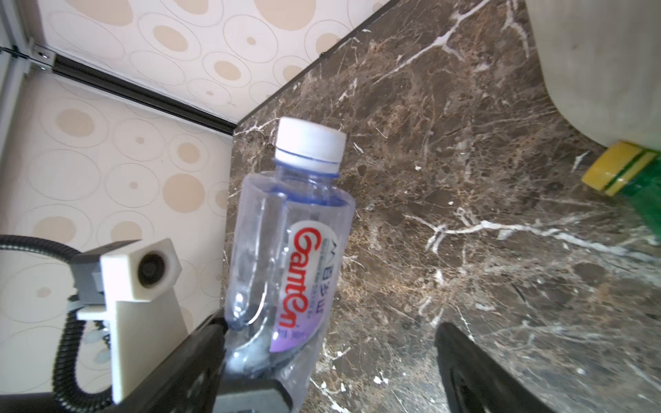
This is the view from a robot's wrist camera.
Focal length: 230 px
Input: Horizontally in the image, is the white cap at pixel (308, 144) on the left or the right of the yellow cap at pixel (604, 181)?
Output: Left
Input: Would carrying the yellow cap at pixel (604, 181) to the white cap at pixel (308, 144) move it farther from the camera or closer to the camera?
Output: Closer
